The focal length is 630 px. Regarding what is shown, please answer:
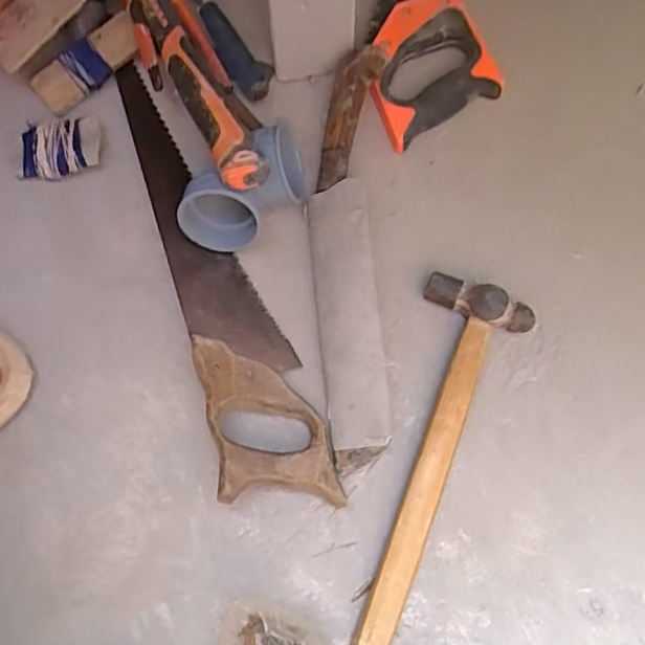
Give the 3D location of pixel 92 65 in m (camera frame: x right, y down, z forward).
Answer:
(-0.218, -0.244, 0.594)

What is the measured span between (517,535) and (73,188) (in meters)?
0.48

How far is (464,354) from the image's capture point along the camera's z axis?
19.47 inches

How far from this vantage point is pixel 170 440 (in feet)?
1.64

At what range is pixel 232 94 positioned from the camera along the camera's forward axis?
1.949 feet

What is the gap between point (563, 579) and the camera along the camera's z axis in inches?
18.15

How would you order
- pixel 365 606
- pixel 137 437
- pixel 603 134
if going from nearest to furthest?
pixel 365 606 < pixel 137 437 < pixel 603 134

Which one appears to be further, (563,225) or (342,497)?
(563,225)

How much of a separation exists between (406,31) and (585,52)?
0.17 meters

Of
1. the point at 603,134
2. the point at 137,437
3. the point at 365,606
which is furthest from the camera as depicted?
the point at 603,134

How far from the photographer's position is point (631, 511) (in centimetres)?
47.0

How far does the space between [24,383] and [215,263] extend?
18.0 centimetres

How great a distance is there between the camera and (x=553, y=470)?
48.1 cm

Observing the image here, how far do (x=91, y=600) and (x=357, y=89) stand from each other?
1.533ft

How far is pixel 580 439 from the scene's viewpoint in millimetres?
488

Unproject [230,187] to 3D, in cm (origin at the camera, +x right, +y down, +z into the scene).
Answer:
(-7.1, -10.4, 48.3)

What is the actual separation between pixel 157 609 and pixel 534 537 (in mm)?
285

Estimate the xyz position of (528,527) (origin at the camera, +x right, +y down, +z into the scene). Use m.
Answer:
(0.154, 0.154, 0.471)

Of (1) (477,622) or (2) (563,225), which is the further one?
(2) (563,225)

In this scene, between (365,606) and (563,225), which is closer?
(365,606)

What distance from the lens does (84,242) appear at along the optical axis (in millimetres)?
558

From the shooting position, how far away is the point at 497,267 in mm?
537

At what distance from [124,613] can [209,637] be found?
6.7cm
